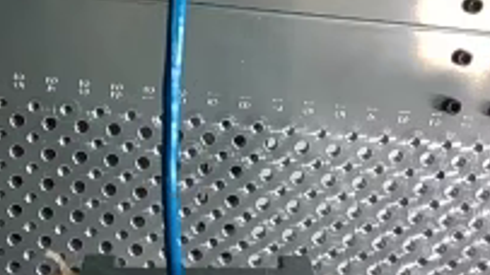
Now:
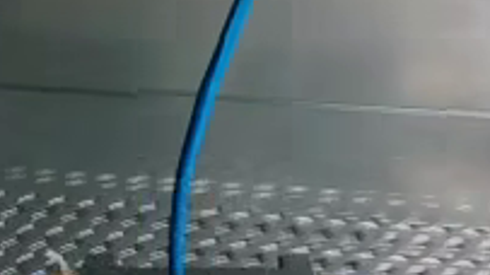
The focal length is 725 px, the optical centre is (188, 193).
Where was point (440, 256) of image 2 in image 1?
[318, 163]
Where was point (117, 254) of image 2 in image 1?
out of view
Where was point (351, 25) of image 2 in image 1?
out of view
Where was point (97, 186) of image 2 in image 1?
out of view
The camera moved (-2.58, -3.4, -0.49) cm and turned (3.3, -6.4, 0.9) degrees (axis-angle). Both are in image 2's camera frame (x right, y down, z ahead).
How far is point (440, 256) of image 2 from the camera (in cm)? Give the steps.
In image 1: (318, 163)
Lens distortion: small
With the camera's turn undone = (318, 163) rotated by (-3.3, 6.4, -0.9) degrees = (403, 202)
Disparity in y = 202 - 256 = -54 px
Pixels from centre = 202 - 193 = 9 px
Depth = (focal length * move down - pixels from centre * move ahead) / disparity = (725 * (-3.4) - 9 * (-0.49)) / (-54) = (-2465 - (-4.41)) / (-54) = -2460.59 / (-54) = 45.6 cm
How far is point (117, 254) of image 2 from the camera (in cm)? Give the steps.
In image 1: out of view, so can't triangulate
Depth ≈ 47.1 cm
